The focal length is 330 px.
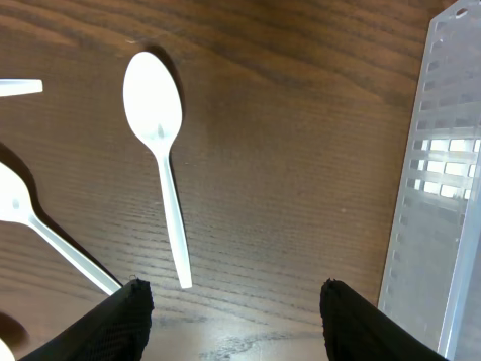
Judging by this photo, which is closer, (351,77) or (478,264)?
(351,77)

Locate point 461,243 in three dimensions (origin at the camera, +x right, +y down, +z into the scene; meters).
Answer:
(0.112, 0.032, 0.167)

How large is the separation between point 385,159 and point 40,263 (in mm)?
268

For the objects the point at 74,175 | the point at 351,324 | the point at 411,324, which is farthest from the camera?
the point at 74,175

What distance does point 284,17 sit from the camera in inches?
8.99

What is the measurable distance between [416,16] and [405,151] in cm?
9.7

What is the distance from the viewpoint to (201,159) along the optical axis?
0.775 ft

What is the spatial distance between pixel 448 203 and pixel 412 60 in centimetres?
11.3

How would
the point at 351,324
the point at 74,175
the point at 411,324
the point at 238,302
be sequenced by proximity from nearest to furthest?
the point at 351,324, the point at 411,324, the point at 74,175, the point at 238,302

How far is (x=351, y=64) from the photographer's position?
0.775 feet

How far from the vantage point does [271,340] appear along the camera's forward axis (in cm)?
25.8

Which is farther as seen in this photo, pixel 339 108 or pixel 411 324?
pixel 339 108

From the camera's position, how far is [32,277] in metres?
0.237

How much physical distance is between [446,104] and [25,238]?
0.297 meters

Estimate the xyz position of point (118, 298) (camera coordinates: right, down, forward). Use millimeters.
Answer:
(-29, 28, 77)

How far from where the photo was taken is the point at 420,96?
0.773ft

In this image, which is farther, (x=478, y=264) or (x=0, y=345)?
(x=478, y=264)

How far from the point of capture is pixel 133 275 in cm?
24.3

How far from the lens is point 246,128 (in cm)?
23.6

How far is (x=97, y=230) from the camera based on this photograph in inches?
9.32

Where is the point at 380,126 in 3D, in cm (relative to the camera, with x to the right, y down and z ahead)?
(10.3, -4.0, 24.4)

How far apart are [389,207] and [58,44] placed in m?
0.264

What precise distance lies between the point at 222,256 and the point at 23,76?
18.8 cm
